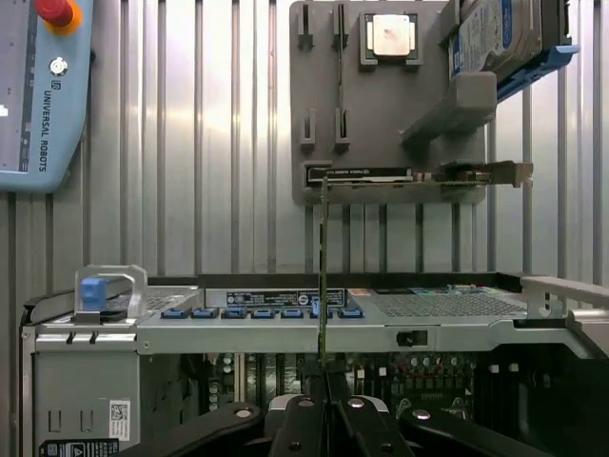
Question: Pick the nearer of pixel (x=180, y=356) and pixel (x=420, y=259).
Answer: The nearer one is pixel (x=180, y=356).

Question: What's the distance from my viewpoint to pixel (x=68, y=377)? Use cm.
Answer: 23.5 centimetres, roughly.

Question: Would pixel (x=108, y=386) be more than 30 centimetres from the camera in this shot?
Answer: No.

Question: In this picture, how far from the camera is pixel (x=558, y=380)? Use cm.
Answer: I'd say 33.1 centimetres.

